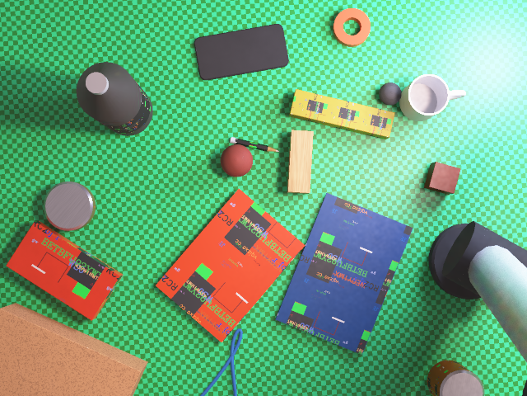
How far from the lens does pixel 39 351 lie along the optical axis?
55.55 inches

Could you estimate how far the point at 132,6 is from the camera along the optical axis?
5.009 feet

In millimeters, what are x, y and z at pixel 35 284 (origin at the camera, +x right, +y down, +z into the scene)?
(-390, 147, 1474)

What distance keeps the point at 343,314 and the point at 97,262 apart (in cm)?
43.6

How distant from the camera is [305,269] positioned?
150.7cm

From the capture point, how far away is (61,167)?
1.52 m

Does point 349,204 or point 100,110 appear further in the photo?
point 349,204

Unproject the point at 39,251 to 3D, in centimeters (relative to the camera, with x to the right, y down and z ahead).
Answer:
(-38.5, 9.1, 147.5)

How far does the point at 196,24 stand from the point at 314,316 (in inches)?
21.87

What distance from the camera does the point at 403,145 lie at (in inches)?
60.09

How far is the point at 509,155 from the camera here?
152.8cm

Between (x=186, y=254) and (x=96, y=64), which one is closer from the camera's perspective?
(x=96, y=64)

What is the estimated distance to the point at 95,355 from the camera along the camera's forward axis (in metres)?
1.41

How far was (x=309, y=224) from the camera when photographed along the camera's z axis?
152.0 centimetres

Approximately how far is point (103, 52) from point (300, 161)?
401 mm

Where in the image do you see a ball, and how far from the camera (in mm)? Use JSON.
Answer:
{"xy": [236, 160], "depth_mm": 1465}

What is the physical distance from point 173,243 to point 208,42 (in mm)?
360
